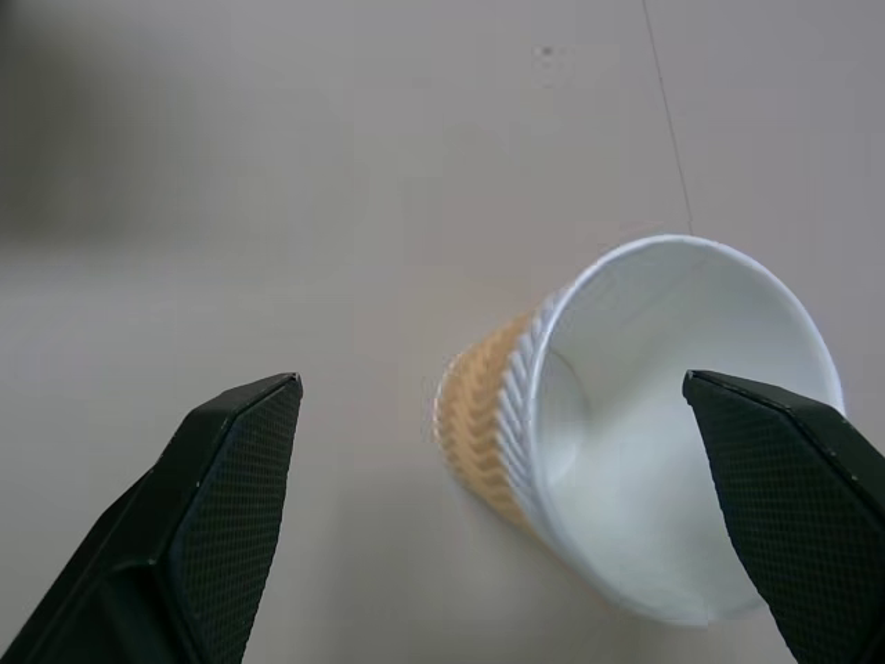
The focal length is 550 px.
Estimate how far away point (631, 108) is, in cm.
23.1
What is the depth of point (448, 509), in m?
0.18
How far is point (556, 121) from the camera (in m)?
0.22
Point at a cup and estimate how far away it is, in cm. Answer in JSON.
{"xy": [563, 421], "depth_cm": 18.9}
